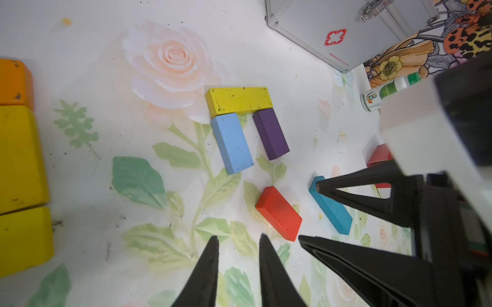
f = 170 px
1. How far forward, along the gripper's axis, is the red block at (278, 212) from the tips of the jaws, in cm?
8.6
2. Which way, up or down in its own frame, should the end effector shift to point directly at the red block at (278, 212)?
down
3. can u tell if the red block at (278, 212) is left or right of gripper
right
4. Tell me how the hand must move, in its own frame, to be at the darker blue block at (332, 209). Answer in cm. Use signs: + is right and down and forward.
(13.8, 10.5, 13.0)
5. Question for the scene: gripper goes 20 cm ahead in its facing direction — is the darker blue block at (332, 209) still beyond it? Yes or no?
No
